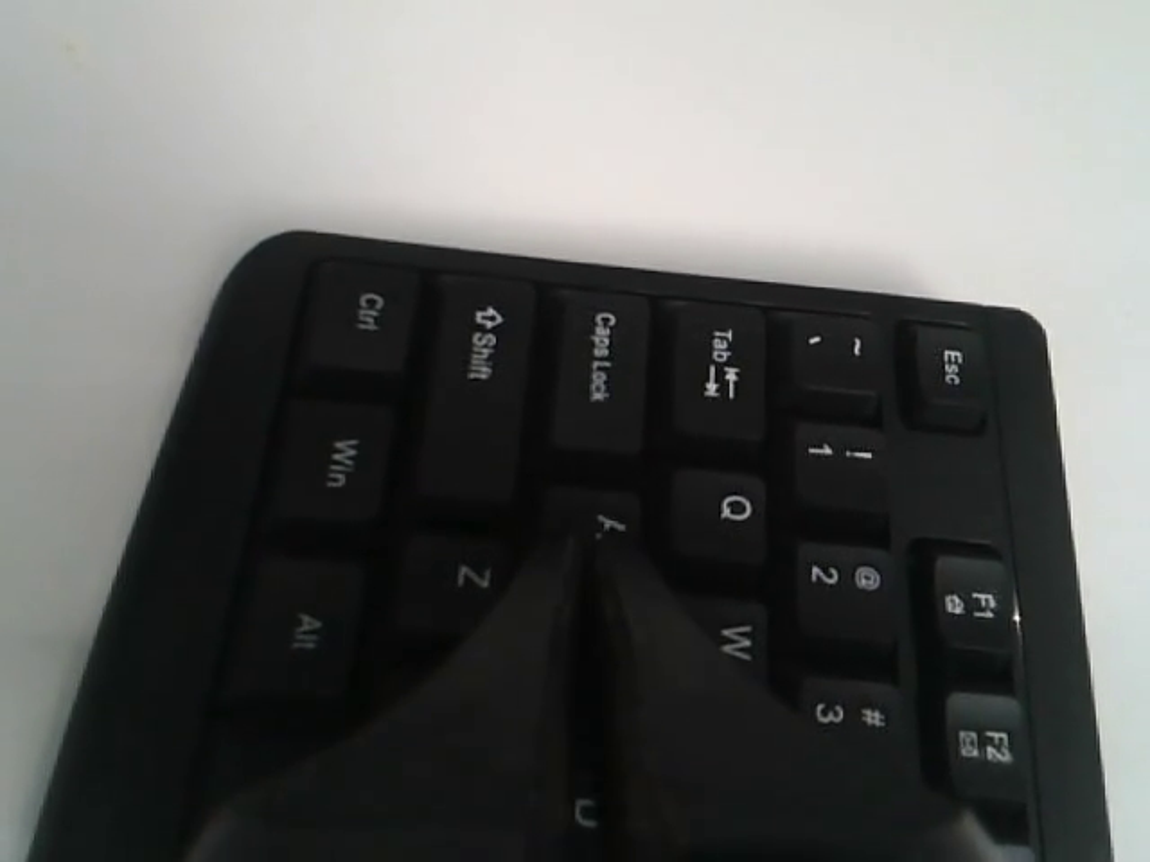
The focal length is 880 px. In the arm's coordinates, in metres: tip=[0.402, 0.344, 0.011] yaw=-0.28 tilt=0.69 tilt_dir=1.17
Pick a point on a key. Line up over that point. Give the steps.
Key: pixel (613, 516)
Going straight down, the gripper lands at: (564, 652)
Offset right in the image ≈ 0.005 m
Offset up in the image ≈ 0.018 m
Image right, in the arm's axes = (cos(yaw), sin(yaw)) = (cos(-0.28), sin(-0.28)) = (0.961, -0.276)
Image up, in the arm's axes = (-sin(yaw), cos(yaw)) = (0.276, 0.961)
Move = offset right × image right + offset up × image up = 0.005 × (0.961, -0.276) + 0.018 × (0.276, 0.961) = (0.010, 0.016) m
Target = tip + move = (0.402, 0.344) + (0.010, 0.016) = (0.412, 0.360) m
Length of the move = √(0.010² + 0.016²) = 0.019 m
Lined up before moving (within 0.02 m)? 0.019 < 0.02, so yes
